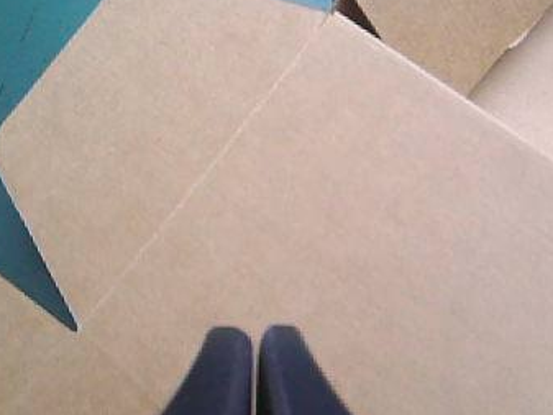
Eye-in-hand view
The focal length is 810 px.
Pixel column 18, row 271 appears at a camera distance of 15.9 in.
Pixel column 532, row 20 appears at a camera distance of 17.7 in.
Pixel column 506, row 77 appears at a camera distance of 17.7 in.
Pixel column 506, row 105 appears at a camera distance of 17.4 in.
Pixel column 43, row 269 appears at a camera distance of 16.1 in.
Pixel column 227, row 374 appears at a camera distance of 4.0 in.
